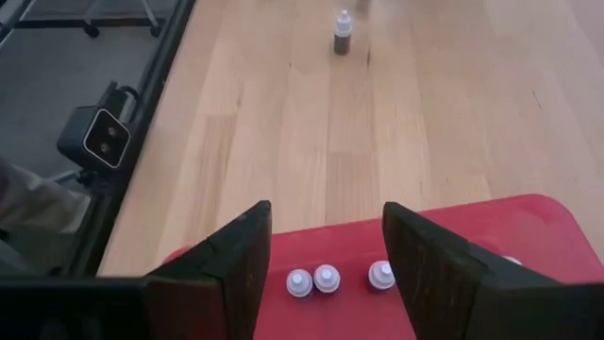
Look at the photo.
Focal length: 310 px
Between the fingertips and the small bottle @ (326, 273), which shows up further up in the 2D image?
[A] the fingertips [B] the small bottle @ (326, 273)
A
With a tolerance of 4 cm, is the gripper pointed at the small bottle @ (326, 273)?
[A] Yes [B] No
B
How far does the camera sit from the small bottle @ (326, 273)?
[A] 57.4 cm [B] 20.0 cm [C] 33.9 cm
B
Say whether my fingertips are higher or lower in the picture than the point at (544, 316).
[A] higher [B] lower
A
